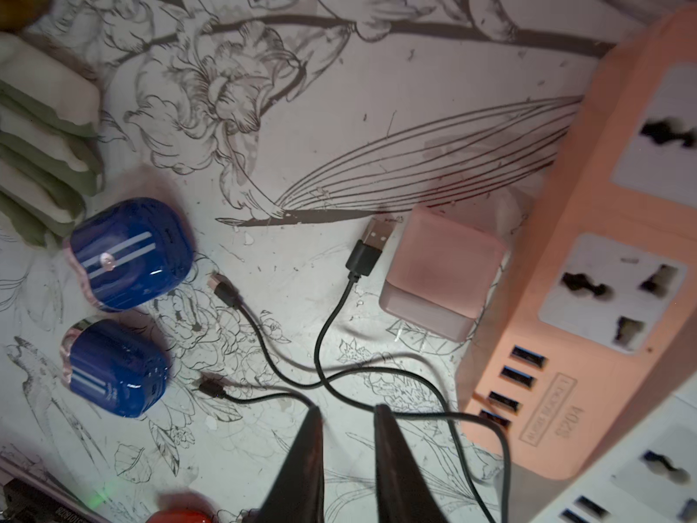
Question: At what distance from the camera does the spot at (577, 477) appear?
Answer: 5.0 in

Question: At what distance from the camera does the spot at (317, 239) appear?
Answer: 6.4 in

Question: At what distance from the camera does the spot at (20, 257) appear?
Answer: 9.5 in

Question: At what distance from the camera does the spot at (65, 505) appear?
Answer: 12.9 in

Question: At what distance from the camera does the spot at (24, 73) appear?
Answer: 7.0 in

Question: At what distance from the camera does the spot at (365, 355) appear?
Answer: 6.8 in

